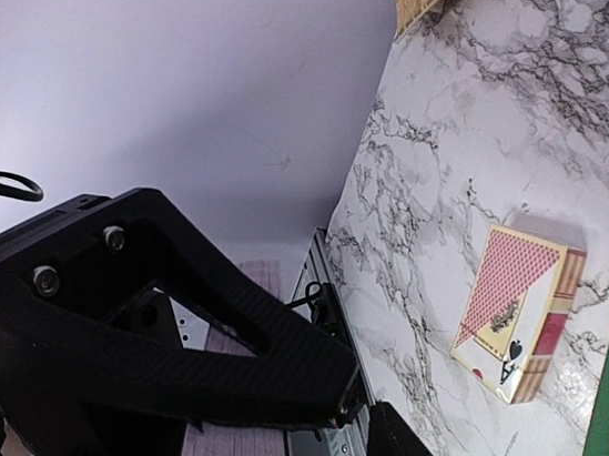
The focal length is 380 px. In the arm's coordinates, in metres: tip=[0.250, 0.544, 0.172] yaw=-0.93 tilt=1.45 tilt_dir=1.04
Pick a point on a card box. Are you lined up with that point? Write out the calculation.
Card box: at (520, 313)
Where the gripper would land if lowered straight down: (293, 425)
Offset right in the image ≈ -0.019 m (measured in the arm's xy plane; from this camera angle, the point appears right of the landing spot)
Offset up in the image ≈ 0.058 m
Image right, in the arm's axes = (cos(yaw), sin(yaw)) = (cos(-0.93), sin(-0.93)) = (0.598, -0.802)
Image up, in the arm's axes = (-sin(yaw), cos(yaw)) = (0.802, 0.598)
Move = offset right * image right + offset up * image up = -0.019 * (0.598, -0.802) + 0.058 * (0.802, 0.598) = (0.035, 0.050) m
Target = tip + move = (0.250, 0.544) + (0.035, 0.050) = (0.285, 0.594) m
Distance to move = sqrt(0.035^2 + 0.050^2) = 0.061 m
Lined up (within 0.02 m)? 0.061 >= 0.02, so no
